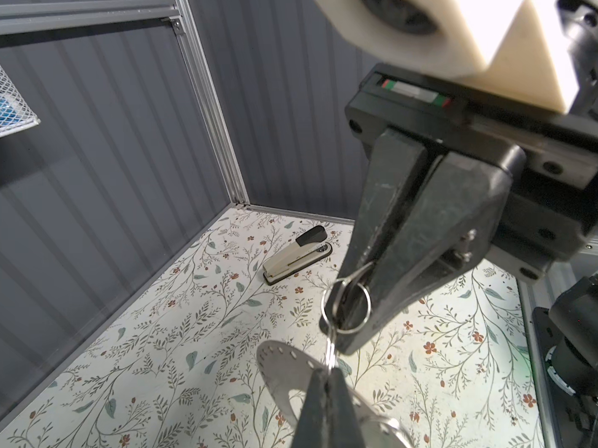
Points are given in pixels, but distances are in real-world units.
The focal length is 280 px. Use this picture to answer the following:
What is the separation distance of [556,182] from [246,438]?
430 millimetres

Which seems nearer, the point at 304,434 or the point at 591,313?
the point at 304,434

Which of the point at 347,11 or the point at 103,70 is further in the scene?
the point at 103,70

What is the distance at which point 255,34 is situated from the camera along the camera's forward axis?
1.993 ft

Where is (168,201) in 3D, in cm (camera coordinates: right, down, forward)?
(-30.4, -5.0, 70.8)

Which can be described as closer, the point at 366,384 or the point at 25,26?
the point at 366,384

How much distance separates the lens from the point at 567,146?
3.17 inches

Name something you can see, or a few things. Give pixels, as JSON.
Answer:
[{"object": "keyring", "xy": [284, 362]}, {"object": "split ring", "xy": [368, 305]}]

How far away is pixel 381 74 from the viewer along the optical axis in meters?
0.12

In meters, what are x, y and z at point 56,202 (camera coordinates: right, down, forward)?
(-0.402, -0.034, 0.517)

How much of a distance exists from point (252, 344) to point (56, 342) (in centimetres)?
35.4

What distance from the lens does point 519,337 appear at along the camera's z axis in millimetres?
403

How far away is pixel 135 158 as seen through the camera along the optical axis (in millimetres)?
621

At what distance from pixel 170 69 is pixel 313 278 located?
0.54m

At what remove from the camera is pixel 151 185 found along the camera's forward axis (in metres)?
0.66

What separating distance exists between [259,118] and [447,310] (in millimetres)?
580

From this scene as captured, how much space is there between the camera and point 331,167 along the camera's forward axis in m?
0.71

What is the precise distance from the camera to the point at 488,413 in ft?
1.12
